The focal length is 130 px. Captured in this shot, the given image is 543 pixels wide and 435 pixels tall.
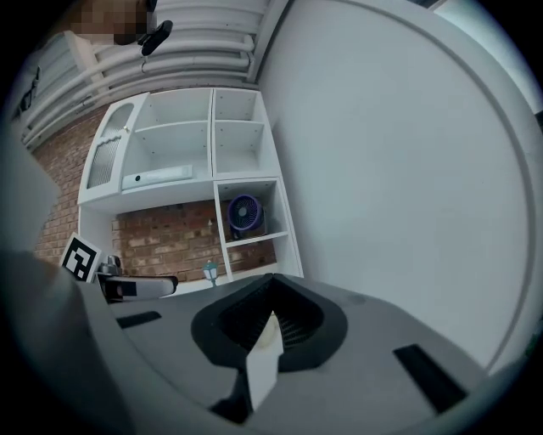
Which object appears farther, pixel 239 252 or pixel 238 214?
pixel 239 252

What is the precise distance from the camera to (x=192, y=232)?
677 mm

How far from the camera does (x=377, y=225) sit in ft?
1.083

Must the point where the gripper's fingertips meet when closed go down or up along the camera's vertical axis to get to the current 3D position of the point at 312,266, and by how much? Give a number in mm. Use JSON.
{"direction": "down", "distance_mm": 228}

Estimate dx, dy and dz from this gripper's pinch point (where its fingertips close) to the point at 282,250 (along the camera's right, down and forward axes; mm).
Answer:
(54, 125, 515)

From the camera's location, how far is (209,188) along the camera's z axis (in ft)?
1.742

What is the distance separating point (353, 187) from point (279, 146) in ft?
2.003

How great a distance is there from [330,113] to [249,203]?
0.502 m

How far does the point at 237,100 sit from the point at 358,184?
0.882m

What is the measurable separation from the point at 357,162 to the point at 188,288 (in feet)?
3.092

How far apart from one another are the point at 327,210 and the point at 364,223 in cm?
17.0

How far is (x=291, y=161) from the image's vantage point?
2.357ft

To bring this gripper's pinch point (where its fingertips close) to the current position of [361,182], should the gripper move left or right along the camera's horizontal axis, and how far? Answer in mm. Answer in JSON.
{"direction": "right", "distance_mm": 300}

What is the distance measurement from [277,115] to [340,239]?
0.883 metres

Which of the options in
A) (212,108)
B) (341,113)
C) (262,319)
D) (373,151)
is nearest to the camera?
(262,319)

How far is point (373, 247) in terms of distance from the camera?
34.6 cm

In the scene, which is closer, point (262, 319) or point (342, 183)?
point (262, 319)

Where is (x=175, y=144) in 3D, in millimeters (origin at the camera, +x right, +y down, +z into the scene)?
(-543, -388, 561)

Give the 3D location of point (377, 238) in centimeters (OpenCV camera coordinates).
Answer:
(33.0, 7.5, 33.2)

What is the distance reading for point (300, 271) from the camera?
1.709 ft

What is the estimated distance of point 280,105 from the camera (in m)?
0.725

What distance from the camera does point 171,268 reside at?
594 mm

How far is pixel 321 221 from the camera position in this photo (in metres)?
0.564

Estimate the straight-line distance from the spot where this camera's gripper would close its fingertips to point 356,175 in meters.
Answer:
0.439

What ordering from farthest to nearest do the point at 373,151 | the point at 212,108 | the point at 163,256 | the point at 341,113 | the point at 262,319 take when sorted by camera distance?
the point at 163,256, the point at 212,108, the point at 341,113, the point at 373,151, the point at 262,319

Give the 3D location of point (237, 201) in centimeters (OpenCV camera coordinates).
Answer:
(-15.3, -5.4, 53.8)

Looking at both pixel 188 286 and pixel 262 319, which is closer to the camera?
pixel 262 319
